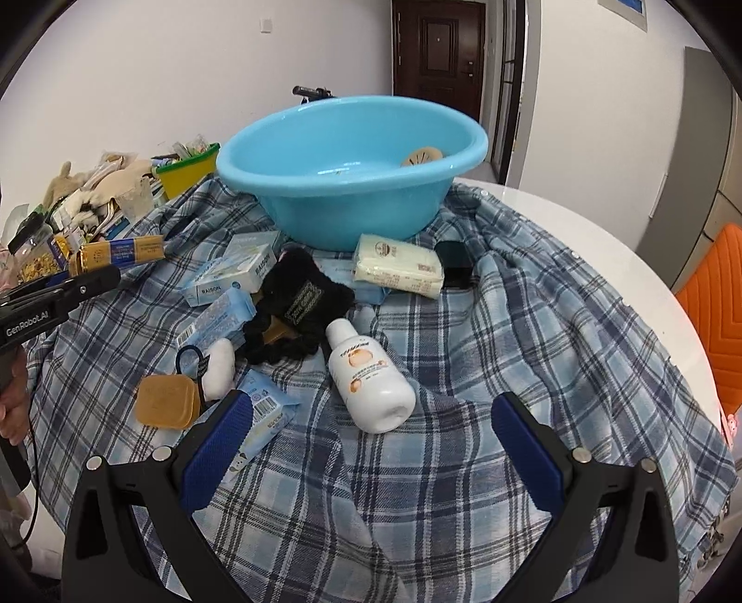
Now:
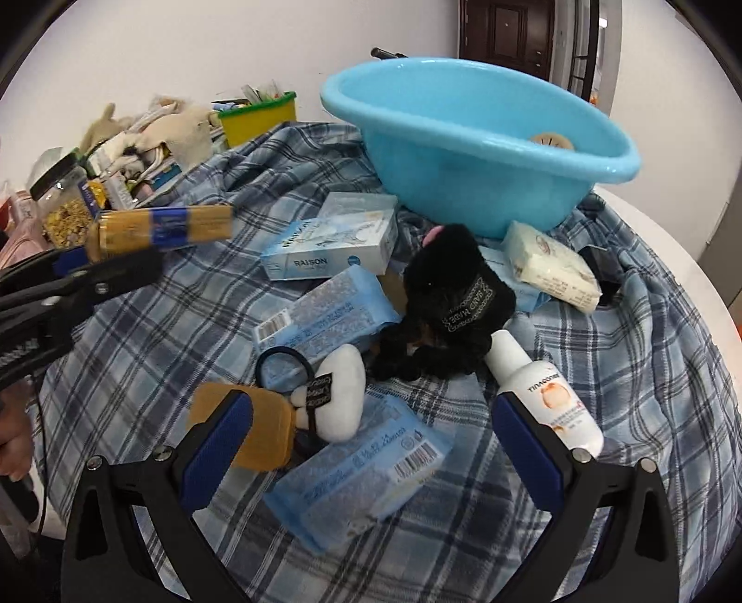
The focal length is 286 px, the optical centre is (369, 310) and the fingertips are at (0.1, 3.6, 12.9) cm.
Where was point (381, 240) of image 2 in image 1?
[251, 268]
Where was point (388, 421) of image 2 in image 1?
[246, 384]
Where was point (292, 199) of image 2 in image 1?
[208, 243]
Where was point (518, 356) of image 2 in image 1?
[344, 335]
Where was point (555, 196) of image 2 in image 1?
[407, 205]
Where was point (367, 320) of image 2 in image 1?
[234, 321]
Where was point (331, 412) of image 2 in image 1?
[206, 379]
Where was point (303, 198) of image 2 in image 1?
[216, 242]
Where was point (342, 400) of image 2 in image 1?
[212, 369]
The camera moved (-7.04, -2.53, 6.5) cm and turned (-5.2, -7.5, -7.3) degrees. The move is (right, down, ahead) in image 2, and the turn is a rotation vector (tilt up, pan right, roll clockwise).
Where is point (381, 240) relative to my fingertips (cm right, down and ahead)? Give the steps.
In image 1: (251, 268)
Lens distortion: too large to triangulate
Estimated depth ≈ 16.8 cm
Right of the camera = (x − centre x) × depth / focal length = (381 − 369) × 16.8 / 286 = 0.7 cm
Down from the camera = (y − centre y) × depth / focal length = (240 − 310) × 16.8 / 286 = -4.1 cm
From the fingertips = (right, down, depth) − fingertips = (0.7, -4.1, 16.8) − (0.1, 3.6, 12.9) = (0.6, -7.7, 3.9) cm
Between the fingers? no
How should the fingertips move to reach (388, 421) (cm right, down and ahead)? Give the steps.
In image 1: (246, 384)
Lens distortion: too large to triangulate
Estimated depth ≈ 12.0 cm
Right of the camera ≈ 0.9 cm
Down from the camera ≈ 4.9 cm
From the fingertips = (right, down, depth) − fingertips = (0.9, 4.9, 12.0) − (0.1, 3.6, 12.9) = (0.8, 1.3, -0.9) cm
Between the fingers? yes
